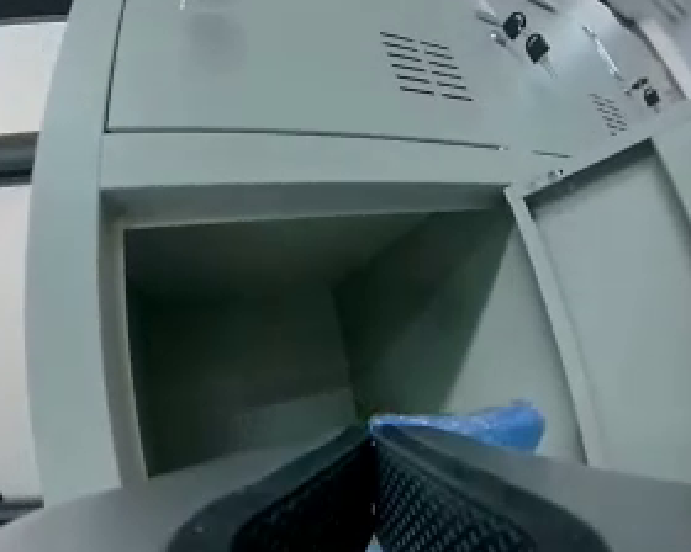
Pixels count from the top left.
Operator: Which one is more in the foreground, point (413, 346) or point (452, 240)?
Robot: point (452, 240)
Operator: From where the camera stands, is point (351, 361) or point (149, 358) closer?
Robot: point (149, 358)
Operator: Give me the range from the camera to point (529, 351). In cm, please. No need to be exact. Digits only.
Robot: 26
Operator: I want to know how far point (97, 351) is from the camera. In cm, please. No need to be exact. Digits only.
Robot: 13
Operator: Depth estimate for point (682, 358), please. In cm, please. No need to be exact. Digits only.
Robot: 17
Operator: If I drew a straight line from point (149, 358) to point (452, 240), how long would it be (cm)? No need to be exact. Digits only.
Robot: 42
